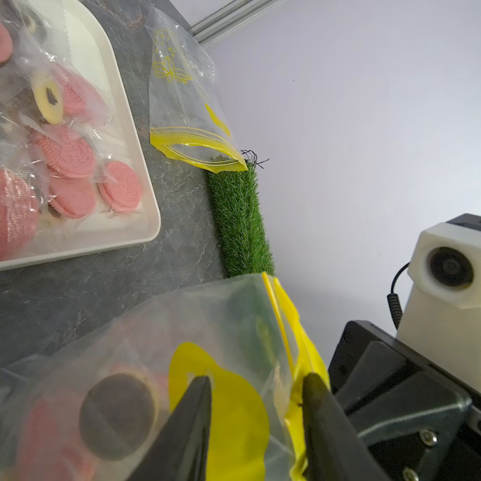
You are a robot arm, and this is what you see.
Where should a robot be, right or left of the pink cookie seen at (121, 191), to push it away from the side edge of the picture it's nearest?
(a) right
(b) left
b
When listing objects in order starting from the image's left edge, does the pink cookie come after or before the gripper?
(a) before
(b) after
a
